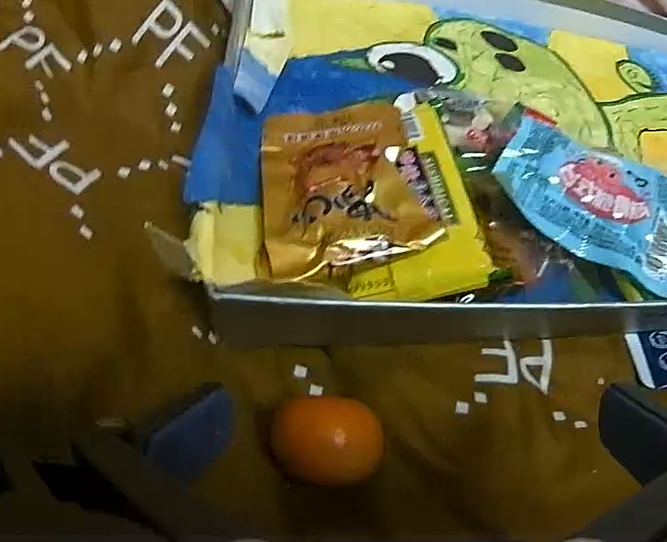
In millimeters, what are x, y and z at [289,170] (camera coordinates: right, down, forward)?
(-18, -39, 222)

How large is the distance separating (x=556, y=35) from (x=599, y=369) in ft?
0.843

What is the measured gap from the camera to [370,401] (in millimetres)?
189

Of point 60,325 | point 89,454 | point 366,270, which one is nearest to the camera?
point 89,454

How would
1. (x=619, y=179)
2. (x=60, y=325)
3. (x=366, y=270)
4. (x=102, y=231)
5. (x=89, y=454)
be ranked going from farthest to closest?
(x=619, y=179), (x=366, y=270), (x=102, y=231), (x=60, y=325), (x=89, y=454)

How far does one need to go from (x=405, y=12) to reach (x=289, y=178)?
0.180 metres

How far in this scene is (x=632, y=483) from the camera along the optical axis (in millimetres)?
172

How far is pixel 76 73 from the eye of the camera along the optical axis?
224 mm

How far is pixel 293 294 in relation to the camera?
0.171 metres

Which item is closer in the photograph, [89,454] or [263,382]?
[89,454]

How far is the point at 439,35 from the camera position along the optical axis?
0.325m

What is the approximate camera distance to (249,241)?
0.196 m

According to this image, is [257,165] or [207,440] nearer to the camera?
[207,440]

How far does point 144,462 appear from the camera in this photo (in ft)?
0.280

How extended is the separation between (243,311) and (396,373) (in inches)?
2.30

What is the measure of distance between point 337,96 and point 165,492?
0.233 m

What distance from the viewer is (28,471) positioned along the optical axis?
0.078 meters

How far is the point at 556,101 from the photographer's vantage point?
1.005ft

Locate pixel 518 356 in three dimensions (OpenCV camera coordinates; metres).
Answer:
(0.069, 0.033, 0.205)

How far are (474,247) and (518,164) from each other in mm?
51

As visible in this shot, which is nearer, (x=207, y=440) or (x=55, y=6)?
(x=207, y=440)

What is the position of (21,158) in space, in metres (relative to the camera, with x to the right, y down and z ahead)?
(-0.106, -0.036, 0.170)

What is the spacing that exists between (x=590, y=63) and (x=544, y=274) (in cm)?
21.4
